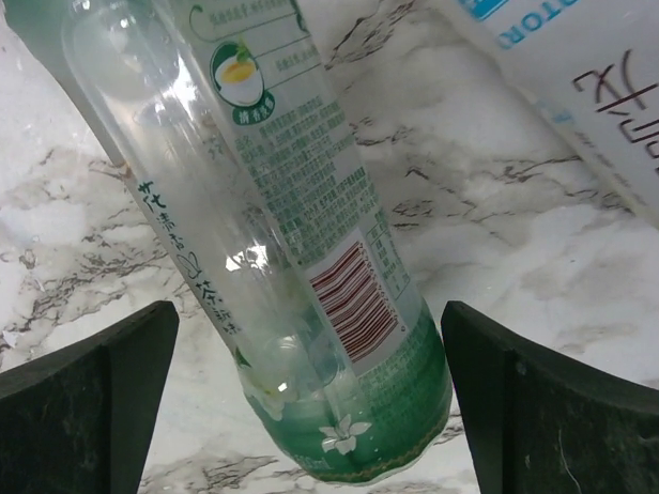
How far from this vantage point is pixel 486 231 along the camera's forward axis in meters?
0.169

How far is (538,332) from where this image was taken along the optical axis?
0.185 m

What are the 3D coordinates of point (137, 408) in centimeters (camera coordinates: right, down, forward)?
(-4.9, 4.1, 11.6)

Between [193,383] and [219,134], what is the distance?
14.3 cm

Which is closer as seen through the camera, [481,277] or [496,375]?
[496,375]

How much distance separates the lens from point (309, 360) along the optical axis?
11.0 centimetres

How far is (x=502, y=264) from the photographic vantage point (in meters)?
0.174

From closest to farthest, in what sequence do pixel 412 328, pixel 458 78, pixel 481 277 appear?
pixel 412 328, pixel 458 78, pixel 481 277

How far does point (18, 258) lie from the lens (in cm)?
18.2

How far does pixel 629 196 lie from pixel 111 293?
18.2 centimetres

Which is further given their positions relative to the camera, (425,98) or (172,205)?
(425,98)

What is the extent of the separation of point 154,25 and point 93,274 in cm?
12.6

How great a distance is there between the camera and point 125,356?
110 mm

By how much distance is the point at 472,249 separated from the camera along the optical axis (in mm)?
172

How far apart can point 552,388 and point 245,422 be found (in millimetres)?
165

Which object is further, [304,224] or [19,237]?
[19,237]

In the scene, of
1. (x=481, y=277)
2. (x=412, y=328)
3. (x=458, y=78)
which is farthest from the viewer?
(x=481, y=277)

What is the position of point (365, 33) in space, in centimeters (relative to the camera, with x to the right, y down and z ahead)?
(1.1, -6.6, 14.4)

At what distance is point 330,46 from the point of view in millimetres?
146

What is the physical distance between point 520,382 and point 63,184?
164mm

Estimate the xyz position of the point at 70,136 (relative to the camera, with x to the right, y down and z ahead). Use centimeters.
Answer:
(-9.1, -3.9, 16.1)

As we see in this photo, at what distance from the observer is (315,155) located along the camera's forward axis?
10.6cm

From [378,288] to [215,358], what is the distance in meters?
0.109
